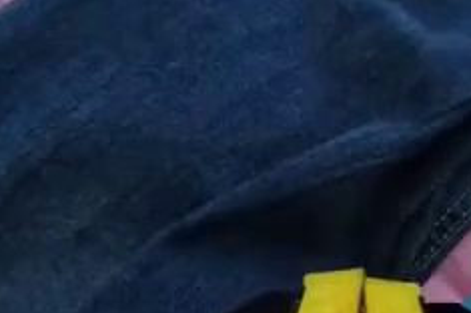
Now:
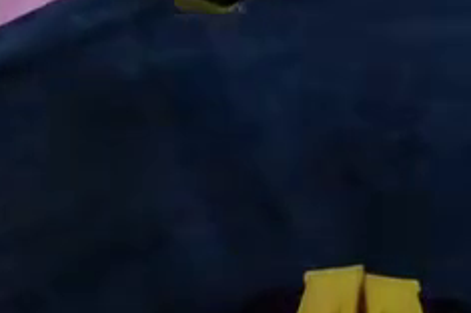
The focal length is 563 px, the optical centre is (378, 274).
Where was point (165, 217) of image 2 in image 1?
[382, 5]
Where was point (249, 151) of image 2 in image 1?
out of view
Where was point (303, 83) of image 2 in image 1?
out of view
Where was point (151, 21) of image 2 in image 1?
out of view
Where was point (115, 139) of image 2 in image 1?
out of view
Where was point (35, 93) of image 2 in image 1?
out of view
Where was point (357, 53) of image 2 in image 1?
out of view
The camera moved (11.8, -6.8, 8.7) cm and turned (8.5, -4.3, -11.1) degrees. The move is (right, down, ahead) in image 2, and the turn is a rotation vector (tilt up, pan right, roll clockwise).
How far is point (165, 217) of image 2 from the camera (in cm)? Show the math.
In image 1: (382, 5)
Lens distortion: too large to triangulate
Estimated depth ~ 18.8 cm
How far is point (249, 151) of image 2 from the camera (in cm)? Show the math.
In image 1: out of view, so can't triangulate
Estimated depth ~ 19.6 cm
